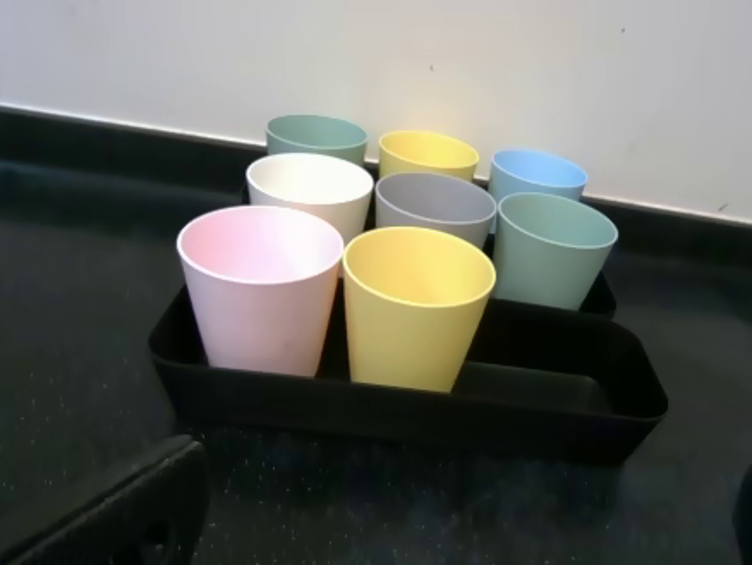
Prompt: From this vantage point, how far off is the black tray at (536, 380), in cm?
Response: 34.8

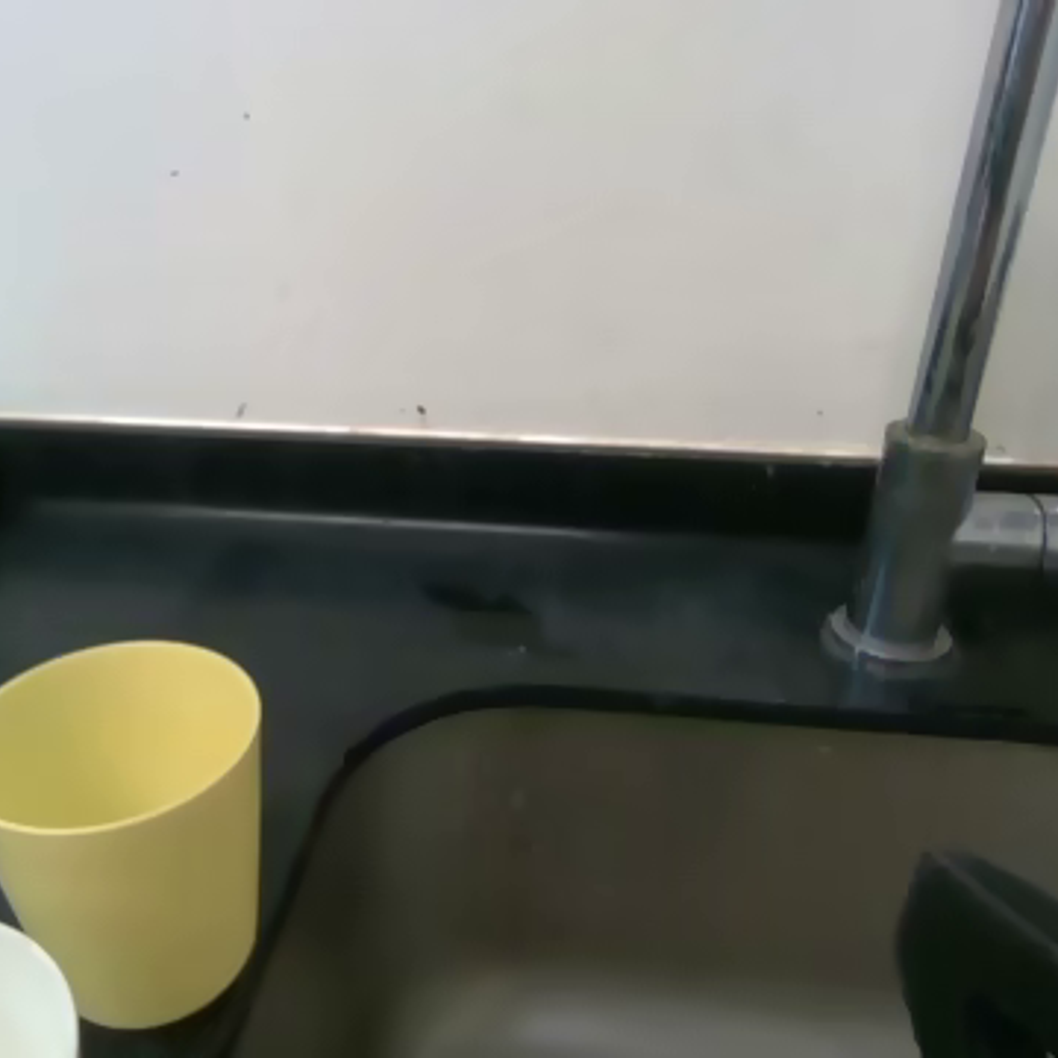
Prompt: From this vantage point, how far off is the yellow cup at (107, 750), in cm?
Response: 27.9

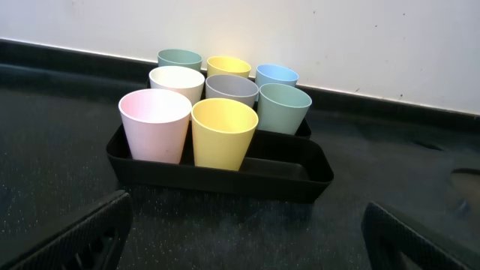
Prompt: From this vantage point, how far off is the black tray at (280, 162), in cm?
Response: 35.3

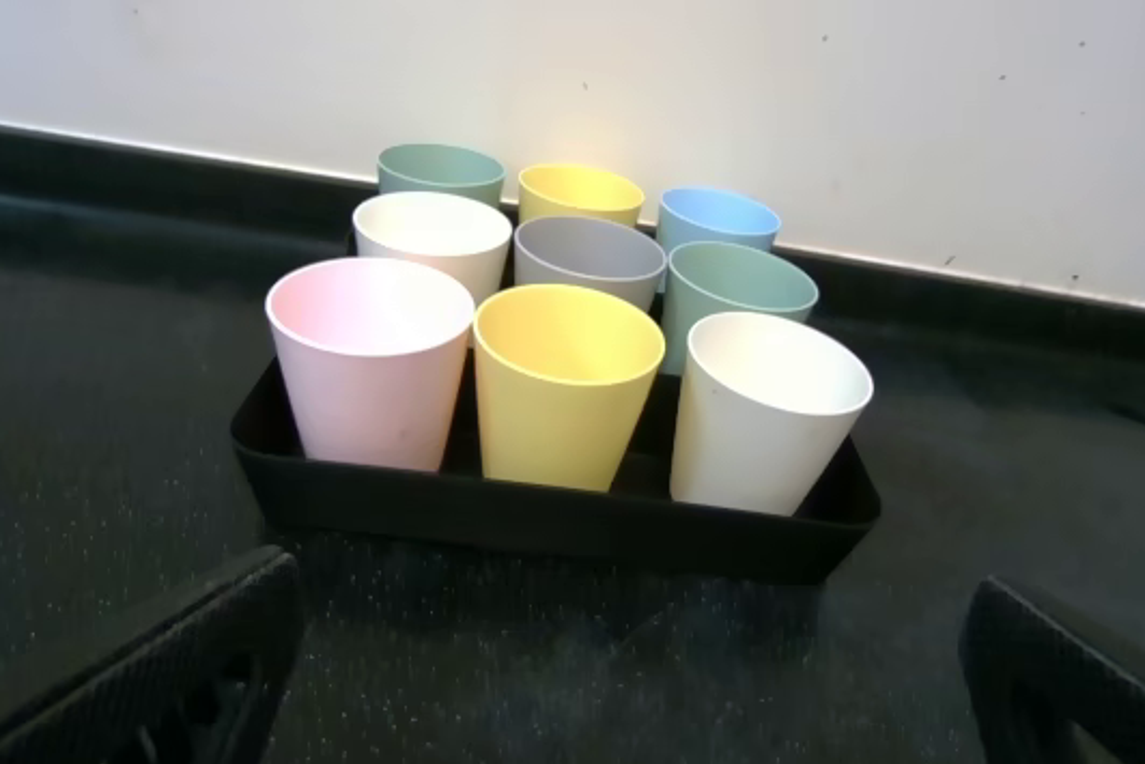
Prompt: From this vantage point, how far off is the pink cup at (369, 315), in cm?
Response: 29.3

